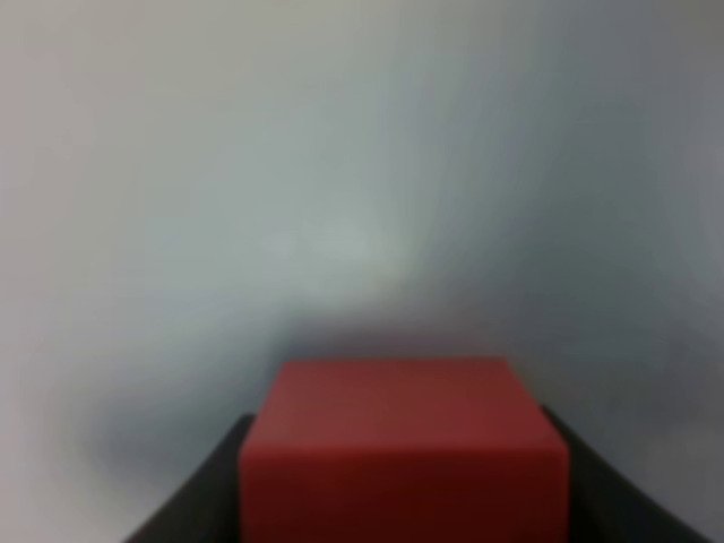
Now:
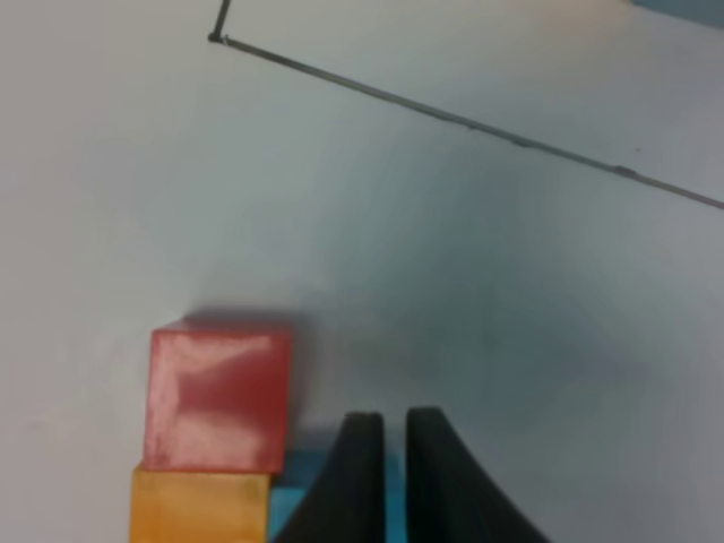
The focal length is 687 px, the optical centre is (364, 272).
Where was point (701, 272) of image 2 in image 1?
out of view
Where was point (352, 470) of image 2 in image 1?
on the gripper
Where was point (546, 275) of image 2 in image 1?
out of view
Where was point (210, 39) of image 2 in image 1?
out of view
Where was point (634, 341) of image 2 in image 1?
out of view
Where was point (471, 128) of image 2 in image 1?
out of view
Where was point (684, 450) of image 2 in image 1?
out of view
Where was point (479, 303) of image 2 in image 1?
out of view
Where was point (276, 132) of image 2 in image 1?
out of view
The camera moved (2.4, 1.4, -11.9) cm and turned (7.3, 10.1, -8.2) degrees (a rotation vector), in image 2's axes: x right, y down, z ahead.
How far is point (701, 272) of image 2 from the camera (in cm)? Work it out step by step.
In image 1: out of view, so can't triangulate
Depth ≈ 24.5 cm
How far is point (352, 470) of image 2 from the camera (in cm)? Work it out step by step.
In image 1: it moves with the camera, so can't triangulate
Depth ≈ 9.4 cm
